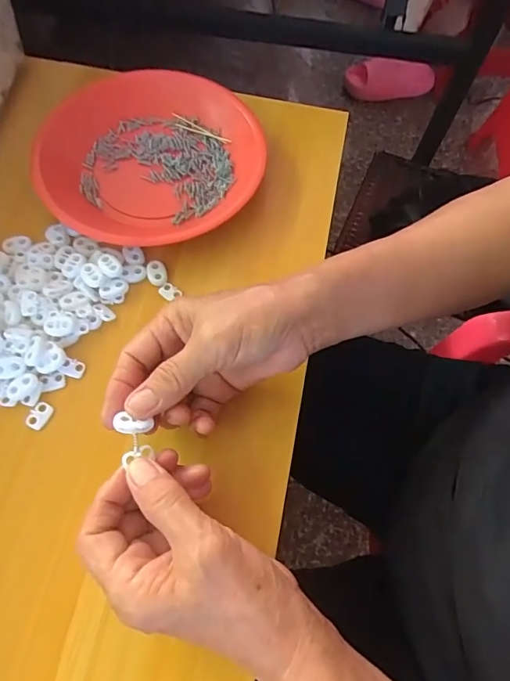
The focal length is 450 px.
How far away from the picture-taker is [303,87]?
1.28 meters

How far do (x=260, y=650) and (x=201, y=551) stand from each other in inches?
2.18

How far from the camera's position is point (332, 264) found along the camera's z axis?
0.966 ft

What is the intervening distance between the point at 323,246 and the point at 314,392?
0.14 metres

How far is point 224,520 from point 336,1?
5.327 feet

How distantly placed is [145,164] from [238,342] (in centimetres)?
23.7

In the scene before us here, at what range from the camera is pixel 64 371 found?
0.33m

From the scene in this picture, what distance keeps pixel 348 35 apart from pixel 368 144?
0.59 meters

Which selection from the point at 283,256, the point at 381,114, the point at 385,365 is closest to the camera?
the point at 283,256

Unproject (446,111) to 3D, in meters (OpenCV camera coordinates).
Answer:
(0.290, -0.346, 0.683)

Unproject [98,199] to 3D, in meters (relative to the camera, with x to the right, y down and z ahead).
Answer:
(-0.136, -0.123, 0.395)

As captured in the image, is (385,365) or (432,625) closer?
(432,625)

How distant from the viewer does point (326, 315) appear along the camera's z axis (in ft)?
0.94

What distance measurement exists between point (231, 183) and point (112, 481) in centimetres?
26.8

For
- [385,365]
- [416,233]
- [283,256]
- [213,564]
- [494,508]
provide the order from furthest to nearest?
[385,365] → [283,256] → [416,233] → [494,508] → [213,564]

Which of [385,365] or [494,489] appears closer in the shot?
[494,489]

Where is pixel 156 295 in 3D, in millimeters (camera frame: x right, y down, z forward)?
(-79, -36, 362)

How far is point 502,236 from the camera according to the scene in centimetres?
31.9

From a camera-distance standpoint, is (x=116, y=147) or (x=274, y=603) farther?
(x=116, y=147)

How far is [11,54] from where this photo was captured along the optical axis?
427 mm

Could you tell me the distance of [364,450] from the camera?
16.24 inches

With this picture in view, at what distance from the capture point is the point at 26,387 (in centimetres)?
31.9

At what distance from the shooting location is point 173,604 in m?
0.21
